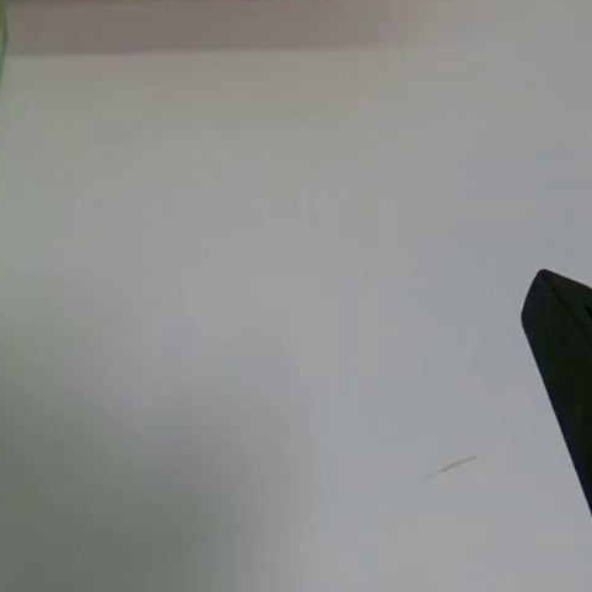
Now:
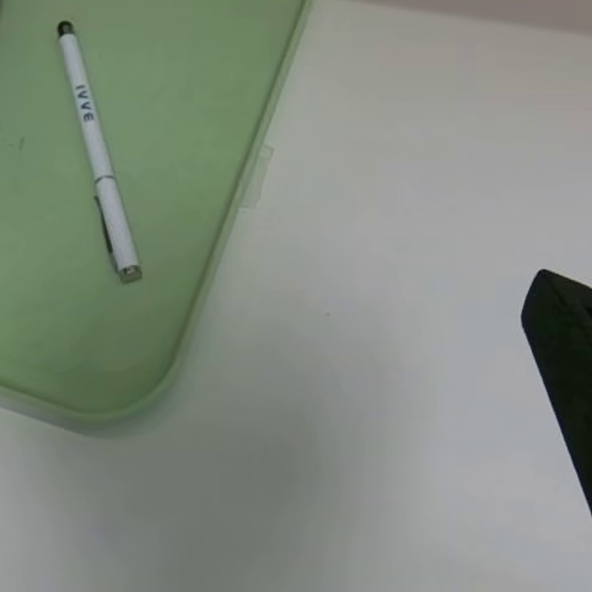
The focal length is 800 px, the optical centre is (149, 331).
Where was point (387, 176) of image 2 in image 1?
[98, 201]
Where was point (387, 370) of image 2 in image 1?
[134, 370]
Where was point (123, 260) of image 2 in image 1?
out of view
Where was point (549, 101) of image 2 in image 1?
[219, 110]
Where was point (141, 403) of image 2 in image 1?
out of view
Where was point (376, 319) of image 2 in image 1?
[115, 328]
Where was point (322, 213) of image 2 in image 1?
[47, 246]
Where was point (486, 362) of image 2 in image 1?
[216, 342]
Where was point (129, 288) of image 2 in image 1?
out of view
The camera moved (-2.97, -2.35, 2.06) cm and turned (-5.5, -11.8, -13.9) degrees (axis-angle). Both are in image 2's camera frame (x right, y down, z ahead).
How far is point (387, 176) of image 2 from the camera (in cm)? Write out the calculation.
In image 1: (98, 201)
Lens distortion: small
Without the rotation = (98, 201) rotated by (5.5, 11.8, 13.9) degrees = (306, 131)
Shift in x = 306 - 387 = -81 px
Pixels from centre = 306 - 149 = 157 px
Depth = (focal length * move right - pixels from centre * move ahead) / shift = (800 * (-2.97) - 157 * 2.06) / (-81) = (-2376 - 323.42) / (-81) = -2699.42 / (-81) = 33.3 cm
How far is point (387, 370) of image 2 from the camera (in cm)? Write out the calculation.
In image 1: (134, 370)
Lens distortion: small
Without the rotation = (134, 370) rotated by (5.5, 11.8, 13.9) degrees = (299, 309)
Shift in x = 299 - 387 = -88 px
Pixels from centre = 299 - 149 = 150 px
Depth = (focal length * move right - pixels from centre * move ahead) / shift = (800 * (-2.97) - 150 * 2.06) / (-88) = (-2376 - 309) / (-88) = -2685 / (-88) = 30.5 cm
